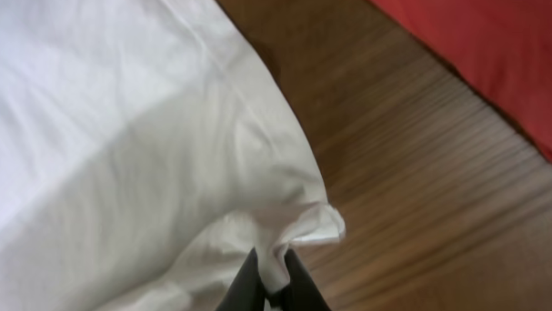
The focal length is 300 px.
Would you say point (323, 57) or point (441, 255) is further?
point (441, 255)

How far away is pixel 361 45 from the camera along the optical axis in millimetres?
194

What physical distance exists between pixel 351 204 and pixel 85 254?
0.23 m

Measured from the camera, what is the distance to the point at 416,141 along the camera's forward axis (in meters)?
0.21

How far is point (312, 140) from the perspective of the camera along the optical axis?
215 mm

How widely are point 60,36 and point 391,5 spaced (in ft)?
0.72

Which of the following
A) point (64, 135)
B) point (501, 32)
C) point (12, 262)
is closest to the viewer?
point (501, 32)

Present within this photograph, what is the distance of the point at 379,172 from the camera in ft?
0.72

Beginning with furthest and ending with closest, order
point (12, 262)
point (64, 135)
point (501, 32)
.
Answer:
point (12, 262) → point (64, 135) → point (501, 32)

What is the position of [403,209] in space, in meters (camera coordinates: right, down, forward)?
(0.098, 0.042, 0.226)

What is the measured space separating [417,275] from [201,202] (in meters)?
0.19

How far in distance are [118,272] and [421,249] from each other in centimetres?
25.3

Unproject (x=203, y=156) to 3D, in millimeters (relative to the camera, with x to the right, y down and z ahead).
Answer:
(-54, 1, 218)

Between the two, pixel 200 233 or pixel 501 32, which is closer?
pixel 501 32

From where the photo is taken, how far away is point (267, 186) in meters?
0.22

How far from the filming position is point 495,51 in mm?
187

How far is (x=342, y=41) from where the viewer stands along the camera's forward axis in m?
0.19

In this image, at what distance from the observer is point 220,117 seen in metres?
0.21

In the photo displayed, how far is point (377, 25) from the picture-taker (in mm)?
190

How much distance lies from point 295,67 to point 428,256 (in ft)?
0.60

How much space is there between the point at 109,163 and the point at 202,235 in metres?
0.09

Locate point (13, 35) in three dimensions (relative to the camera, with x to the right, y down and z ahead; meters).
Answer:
(-0.179, -0.082, 0.200)
